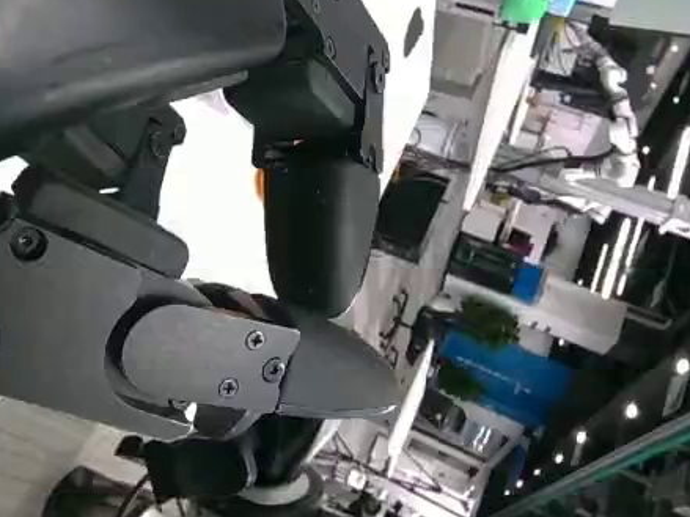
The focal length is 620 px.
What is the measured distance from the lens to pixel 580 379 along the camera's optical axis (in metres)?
5.35

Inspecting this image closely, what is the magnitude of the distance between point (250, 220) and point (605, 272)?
5.34 meters

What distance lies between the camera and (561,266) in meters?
5.39

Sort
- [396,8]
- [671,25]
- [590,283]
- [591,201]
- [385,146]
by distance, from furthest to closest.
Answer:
[590,283], [591,201], [671,25], [385,146], [396,8]

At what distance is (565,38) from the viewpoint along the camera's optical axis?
2.63m

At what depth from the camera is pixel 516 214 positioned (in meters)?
5.51

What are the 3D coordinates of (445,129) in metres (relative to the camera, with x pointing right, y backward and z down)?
(0.426, -2.664, -0.555)

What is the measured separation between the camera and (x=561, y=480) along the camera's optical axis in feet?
15.86

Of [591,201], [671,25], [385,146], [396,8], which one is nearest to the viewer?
[396,8]

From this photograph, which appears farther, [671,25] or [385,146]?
[671,25]

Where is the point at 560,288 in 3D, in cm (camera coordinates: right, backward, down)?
(178.5, -534.0, 24.3)

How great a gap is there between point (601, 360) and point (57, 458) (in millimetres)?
4720

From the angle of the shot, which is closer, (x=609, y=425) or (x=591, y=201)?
(x=591, y=201)

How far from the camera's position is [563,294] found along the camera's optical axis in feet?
17.48

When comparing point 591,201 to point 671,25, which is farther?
point 591,201

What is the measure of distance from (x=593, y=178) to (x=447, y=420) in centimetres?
351.7

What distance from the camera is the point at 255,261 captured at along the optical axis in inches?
19.01

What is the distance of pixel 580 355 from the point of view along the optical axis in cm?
538.8

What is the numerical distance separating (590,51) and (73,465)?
89.16 inches

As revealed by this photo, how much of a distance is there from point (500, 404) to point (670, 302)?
1.58m

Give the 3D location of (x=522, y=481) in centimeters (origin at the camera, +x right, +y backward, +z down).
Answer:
(146.8, -539.2, 186.3)

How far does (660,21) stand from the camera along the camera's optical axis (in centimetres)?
132.6

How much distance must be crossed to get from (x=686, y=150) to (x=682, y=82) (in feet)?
2.65
